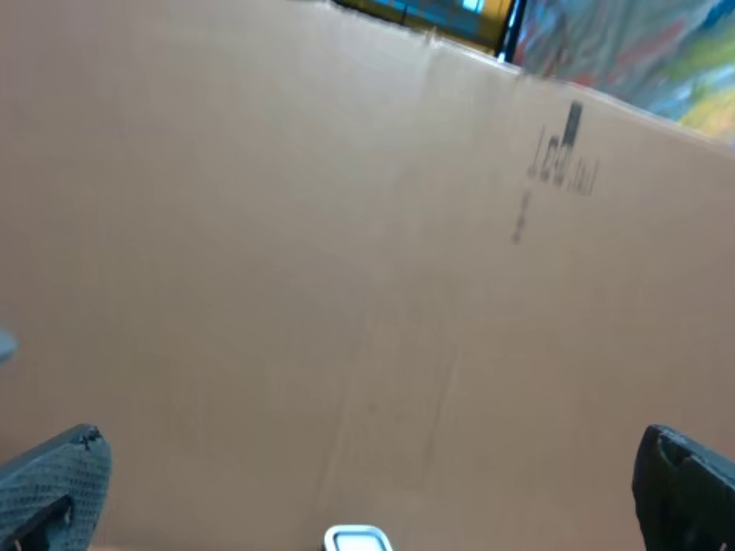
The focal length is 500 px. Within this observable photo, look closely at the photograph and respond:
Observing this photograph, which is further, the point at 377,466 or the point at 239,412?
the point at 377,466

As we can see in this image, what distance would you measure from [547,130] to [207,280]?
1.749ft

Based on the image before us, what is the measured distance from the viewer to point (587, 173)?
0.756 m

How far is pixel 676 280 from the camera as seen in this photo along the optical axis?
0.798 m

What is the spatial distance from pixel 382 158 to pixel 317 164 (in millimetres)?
90

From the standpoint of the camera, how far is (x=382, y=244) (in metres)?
0.694

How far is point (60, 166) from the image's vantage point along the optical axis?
0.608 m

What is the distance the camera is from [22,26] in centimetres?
59.4

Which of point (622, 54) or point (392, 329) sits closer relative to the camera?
point (392, 329)

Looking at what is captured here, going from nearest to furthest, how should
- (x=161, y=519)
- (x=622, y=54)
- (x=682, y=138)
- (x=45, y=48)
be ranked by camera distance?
(x=45, y=48)
(x=161, y=519)
(x=682, y=138)
(x=622, y=54)

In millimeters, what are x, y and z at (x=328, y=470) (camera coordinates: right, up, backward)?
(-55, -273, -693)

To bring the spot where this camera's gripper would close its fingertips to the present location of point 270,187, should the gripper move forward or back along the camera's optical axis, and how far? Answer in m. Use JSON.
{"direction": "forward", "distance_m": 0.564}

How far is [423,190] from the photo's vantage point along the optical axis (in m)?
0.702

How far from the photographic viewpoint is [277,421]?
0.675 meters

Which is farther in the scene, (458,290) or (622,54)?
(622,54)

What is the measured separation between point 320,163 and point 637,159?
496mm

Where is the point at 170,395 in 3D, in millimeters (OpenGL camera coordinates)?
(-257, -157, -645)

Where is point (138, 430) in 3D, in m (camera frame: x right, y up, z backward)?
(-0.297, -0.202, -0.639)

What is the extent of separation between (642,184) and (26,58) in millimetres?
872

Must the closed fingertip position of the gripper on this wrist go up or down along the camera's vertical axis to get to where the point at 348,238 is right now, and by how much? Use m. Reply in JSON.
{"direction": "up", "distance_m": 0.085}

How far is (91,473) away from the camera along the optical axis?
9.0cm

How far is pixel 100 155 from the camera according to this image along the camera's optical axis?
2.023 ft

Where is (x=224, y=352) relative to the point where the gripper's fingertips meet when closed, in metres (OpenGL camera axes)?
(-0.188, -0.068, -0.562)

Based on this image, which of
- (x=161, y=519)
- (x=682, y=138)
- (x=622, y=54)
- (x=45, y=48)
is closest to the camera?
(x=45, y=48)

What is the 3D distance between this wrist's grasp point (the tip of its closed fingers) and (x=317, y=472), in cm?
64.4

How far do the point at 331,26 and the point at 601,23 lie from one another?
2.097m

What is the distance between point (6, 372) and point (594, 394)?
823mm
